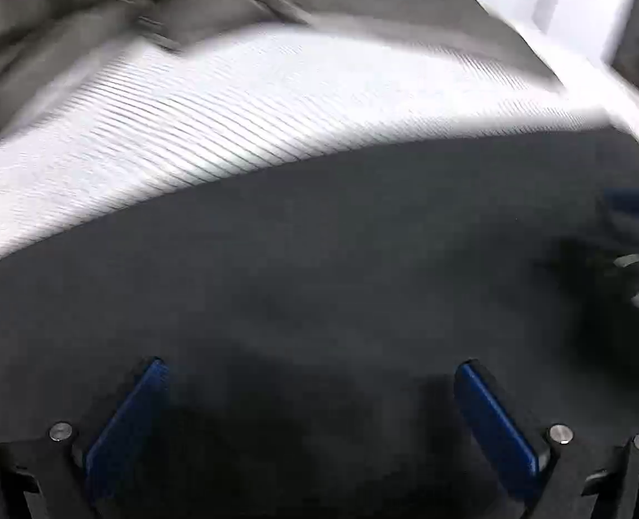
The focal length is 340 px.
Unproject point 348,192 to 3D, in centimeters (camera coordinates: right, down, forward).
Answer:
(2.0, -4.8, 23.9)

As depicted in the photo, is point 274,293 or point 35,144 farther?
point 35,144

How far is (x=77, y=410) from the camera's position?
13.4cm

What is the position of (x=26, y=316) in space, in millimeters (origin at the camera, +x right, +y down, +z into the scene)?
(-197, 37, 162)

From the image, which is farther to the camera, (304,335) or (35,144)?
(35,144)

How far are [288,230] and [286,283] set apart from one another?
0.040m

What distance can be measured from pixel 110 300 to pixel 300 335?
11.8 centimetres

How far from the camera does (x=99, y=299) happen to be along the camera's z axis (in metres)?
0.178

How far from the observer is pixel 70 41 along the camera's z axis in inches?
12.89

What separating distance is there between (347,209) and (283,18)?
444mm

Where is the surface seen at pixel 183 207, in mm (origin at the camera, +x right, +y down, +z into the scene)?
(-96, -38, 225)

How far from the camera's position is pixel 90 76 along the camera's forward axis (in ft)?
1.206

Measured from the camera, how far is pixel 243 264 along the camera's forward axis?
198mm

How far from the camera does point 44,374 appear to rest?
14.3 centimetres

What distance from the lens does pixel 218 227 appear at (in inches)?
8.47

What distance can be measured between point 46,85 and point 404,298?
1.749ft

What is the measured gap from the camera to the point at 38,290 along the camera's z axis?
0.175m

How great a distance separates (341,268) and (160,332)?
4.35 inches

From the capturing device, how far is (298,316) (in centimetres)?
17.9

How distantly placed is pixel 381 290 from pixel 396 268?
1.9 centimetres

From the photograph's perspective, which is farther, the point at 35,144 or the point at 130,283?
the point at 35,144
